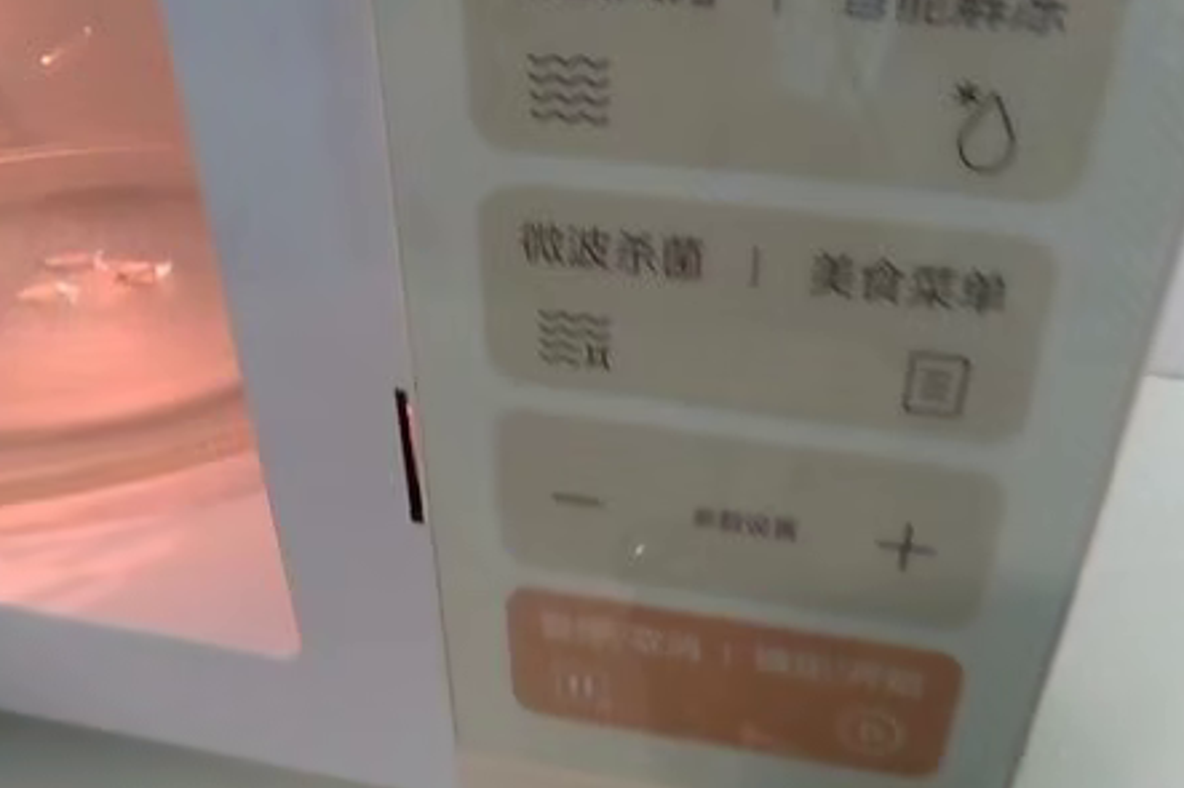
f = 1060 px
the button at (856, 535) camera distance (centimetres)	12.2
